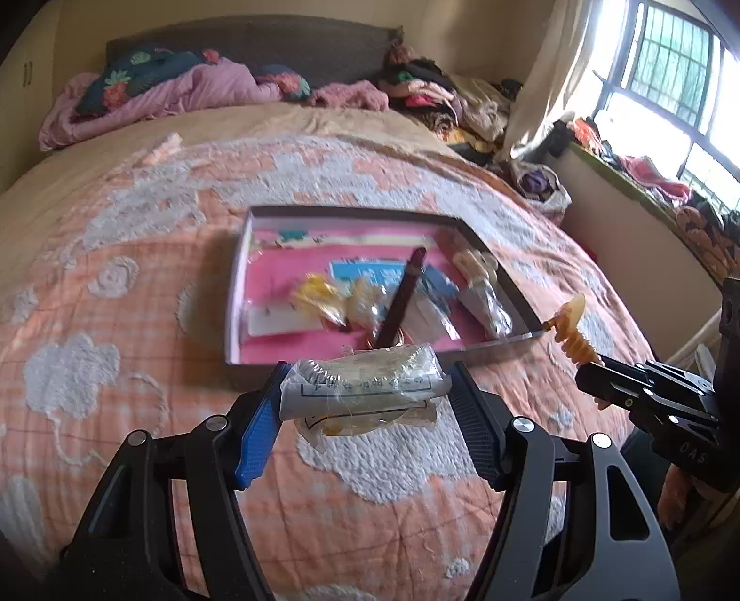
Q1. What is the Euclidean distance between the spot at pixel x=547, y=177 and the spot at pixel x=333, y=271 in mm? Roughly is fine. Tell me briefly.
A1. The distance is about 1618 millimetres.

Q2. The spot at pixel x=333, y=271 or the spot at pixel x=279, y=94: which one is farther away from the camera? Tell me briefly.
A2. The spot at pixel x=279, y=94 is the farther one.

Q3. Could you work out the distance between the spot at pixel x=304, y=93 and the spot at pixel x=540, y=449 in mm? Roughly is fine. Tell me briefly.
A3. My estimate is 1603 millimetres.

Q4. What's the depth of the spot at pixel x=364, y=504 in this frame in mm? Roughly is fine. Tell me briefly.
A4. About 166 millimetres.

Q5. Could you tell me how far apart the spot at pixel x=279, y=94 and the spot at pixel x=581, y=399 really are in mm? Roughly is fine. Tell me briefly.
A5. They're about 1594 millimetres apart.

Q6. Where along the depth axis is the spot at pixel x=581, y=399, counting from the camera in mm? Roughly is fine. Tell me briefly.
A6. Maybe 254 millimetres.

